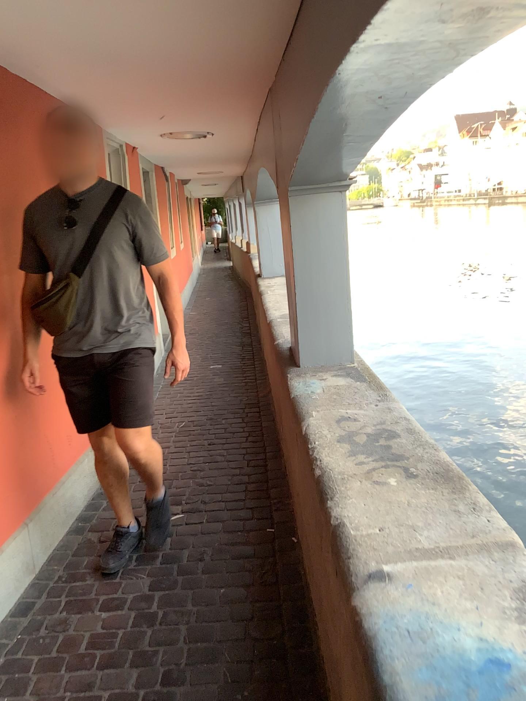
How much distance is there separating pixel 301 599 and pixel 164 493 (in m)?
1.07

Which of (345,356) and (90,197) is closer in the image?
(90,197)

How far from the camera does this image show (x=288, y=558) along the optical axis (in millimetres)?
2354

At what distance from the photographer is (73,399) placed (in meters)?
2.24

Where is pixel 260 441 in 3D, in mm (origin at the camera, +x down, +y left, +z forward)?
(556, 23, 3514)

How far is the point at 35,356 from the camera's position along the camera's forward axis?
243 cm

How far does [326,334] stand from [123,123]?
1967 mm

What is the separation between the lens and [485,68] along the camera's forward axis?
4.12 feet

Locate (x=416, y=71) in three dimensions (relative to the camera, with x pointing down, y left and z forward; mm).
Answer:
(-591, -325, 1247)

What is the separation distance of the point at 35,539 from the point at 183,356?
970mm

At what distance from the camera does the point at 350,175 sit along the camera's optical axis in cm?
250

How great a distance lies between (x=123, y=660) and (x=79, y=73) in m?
2.19

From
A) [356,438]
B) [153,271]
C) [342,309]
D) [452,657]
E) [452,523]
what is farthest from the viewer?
[342,309]

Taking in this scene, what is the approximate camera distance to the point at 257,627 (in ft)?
6.50

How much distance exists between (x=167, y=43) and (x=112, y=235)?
68 centimetres

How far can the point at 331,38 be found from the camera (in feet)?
4.07

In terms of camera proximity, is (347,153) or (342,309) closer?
(347,153)

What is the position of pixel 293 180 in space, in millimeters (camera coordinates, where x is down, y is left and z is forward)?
(-742, -129, 2586)

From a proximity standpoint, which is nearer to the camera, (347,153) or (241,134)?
(347,153)

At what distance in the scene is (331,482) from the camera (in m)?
1.68

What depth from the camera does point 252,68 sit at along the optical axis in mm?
2346

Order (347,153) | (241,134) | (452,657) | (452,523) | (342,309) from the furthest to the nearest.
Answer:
(241,134) → (342,309) → (347,153) → (452,523) → (452,657)

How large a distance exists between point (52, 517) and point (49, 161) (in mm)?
1489
